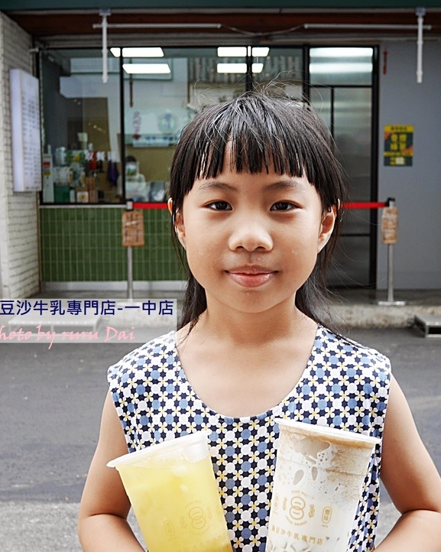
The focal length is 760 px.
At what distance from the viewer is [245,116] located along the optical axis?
1.35m

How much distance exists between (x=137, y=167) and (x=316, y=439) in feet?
31.9

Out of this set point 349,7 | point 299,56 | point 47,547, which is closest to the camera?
point 47,547

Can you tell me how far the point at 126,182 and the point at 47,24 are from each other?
226cm

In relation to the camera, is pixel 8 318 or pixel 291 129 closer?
pixel 291 129

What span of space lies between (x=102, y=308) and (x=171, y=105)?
10.00ft

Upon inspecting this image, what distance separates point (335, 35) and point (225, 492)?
9555 millimetres

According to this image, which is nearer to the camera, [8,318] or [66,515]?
[66,515]

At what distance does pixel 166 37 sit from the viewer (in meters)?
10.1

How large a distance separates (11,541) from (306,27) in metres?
7.59

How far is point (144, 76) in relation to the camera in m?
10.4

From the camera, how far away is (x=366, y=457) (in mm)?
1129

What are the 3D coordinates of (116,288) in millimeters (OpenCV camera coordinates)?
(-1440, 175, 10615)

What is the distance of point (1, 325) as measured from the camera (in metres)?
9.07

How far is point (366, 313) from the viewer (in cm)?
908

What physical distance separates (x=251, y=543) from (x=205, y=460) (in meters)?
0.26

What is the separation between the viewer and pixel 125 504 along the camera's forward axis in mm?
1474

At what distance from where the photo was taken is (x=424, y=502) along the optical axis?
1.40 m

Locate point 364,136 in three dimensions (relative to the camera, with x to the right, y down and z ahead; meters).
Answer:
(1.99, -1.94, 10.50)

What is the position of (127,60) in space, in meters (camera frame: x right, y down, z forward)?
(-1.27, -2.93, 10.39)

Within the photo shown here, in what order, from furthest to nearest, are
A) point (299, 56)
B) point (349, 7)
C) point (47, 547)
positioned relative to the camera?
1. point (299, 56)
2. point (349, 7)
3. point (47, 547)

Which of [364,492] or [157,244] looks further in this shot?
[157,244]

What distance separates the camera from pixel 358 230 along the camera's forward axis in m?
10.8
